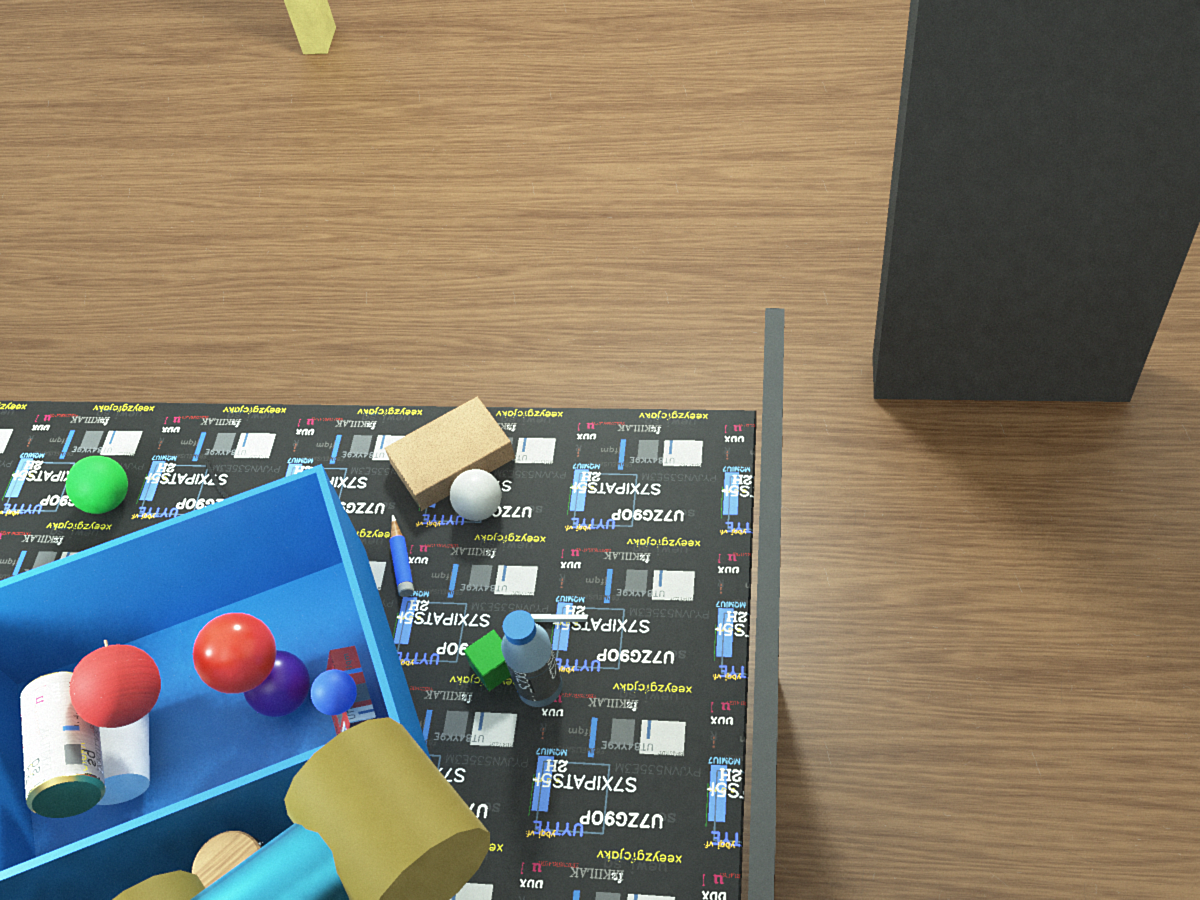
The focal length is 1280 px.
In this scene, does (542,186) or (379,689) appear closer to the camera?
(379,689)

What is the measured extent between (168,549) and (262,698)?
178 mm

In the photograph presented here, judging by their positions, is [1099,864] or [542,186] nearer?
[1099,864]

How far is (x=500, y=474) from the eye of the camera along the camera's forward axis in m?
1.458

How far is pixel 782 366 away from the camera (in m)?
1.294

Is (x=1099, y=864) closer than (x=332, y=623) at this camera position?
No

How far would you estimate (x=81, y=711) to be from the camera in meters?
1.156

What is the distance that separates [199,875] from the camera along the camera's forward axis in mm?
1081

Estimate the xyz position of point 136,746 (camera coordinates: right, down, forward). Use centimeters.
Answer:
(-45.3, 28.9, 124.6)

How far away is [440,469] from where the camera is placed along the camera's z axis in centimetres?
142.9

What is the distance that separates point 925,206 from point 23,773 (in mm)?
1455

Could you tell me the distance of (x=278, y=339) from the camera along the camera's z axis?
2623mm

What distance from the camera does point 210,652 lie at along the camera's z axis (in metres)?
1.206

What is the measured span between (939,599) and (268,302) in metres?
1.490

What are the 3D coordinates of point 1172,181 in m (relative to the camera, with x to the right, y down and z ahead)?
(0.841, -0.395, 1.876)

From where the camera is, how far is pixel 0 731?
1280 millimetres

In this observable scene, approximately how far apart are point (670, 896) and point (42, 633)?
69.2cm
